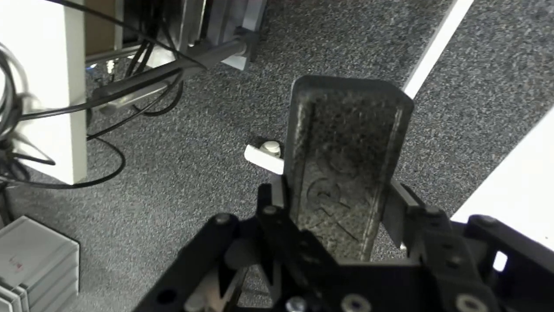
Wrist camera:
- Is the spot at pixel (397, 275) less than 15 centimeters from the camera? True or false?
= true
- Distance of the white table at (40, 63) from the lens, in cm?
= 30.8
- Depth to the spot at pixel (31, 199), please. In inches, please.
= 67.7
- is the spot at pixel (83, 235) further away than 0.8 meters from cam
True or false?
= true
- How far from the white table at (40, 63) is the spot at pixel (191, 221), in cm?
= 124.2
